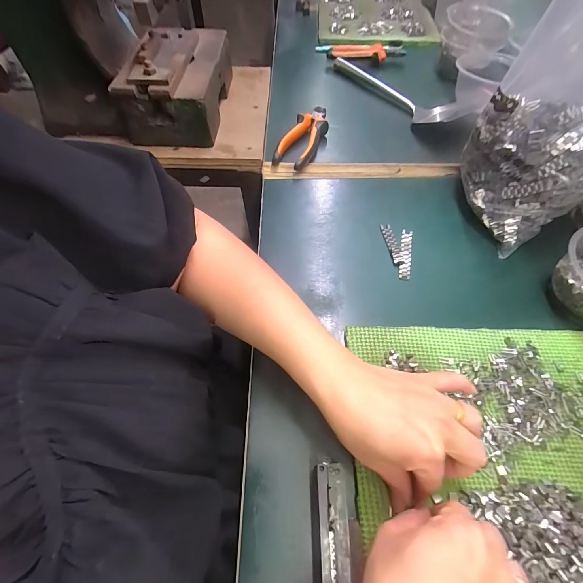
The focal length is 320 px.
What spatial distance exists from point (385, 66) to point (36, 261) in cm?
75.2

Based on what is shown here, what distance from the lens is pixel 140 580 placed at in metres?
0.148

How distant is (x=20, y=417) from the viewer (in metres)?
0.153

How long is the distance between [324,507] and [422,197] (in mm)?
392

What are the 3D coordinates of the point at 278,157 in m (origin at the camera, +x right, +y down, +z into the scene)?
(-0.020, -0.201, 0.477)

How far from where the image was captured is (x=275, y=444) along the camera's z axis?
28.6 centimetres

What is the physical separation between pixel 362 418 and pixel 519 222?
1.090 feet

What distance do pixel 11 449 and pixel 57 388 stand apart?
0.030 m

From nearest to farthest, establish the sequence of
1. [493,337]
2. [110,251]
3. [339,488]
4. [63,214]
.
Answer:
[63,214]
[110,251]
[339,488]
[493,337]

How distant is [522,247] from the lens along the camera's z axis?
40.6 centimetres

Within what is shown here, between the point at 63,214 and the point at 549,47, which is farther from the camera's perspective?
the point at 549,47

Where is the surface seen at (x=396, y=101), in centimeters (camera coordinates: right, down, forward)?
(19.3, -35.0, 58.3)

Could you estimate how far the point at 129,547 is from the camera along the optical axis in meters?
0.151

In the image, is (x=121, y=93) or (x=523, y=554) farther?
(x=121, y=93)

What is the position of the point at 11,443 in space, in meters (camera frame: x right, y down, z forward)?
(-0.131, 0.071, 0.148)

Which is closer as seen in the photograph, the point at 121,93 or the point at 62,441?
the point at 62,441

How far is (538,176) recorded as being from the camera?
1.148 feet

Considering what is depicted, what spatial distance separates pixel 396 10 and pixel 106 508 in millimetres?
1086

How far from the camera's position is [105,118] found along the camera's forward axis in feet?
1.741

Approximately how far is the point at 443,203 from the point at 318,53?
20.44 inches

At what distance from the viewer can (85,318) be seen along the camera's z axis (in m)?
0.175

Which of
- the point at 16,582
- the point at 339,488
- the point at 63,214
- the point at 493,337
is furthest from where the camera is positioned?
the point at 493,337

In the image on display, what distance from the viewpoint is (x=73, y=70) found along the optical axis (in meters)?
0.493
